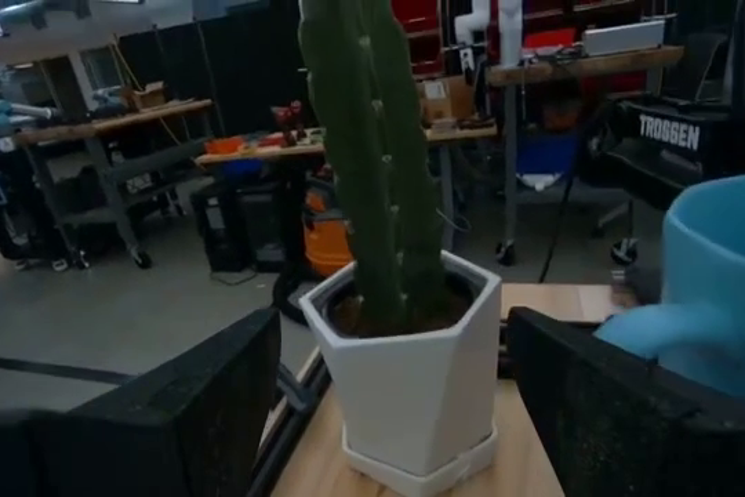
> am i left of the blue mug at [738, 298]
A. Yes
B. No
A
